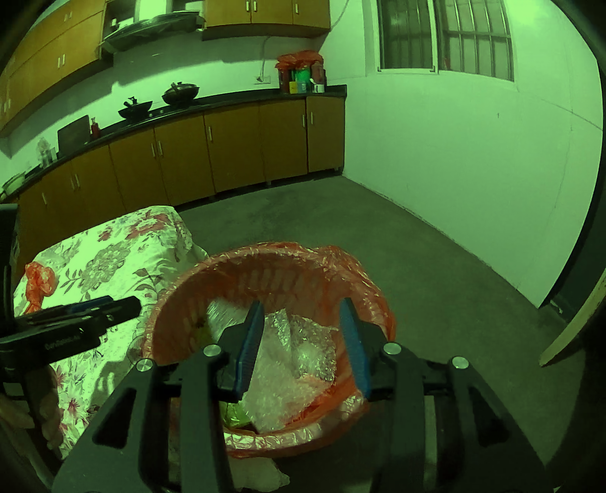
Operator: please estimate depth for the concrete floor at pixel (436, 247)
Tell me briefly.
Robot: Looks like 1.2 m.
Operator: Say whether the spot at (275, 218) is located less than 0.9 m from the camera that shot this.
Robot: No
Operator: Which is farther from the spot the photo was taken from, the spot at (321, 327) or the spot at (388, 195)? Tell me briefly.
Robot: The spot at (388, 195) is deeper.
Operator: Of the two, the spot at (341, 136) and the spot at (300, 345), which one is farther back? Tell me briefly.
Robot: The spot at (341, 136) is the farther one.
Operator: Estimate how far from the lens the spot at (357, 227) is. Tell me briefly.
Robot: Roughly 1.4 m from the viewpoint.
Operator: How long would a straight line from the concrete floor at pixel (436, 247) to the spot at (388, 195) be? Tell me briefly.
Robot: It comes to 0.6 m.
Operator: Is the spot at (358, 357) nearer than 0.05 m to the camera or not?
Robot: No
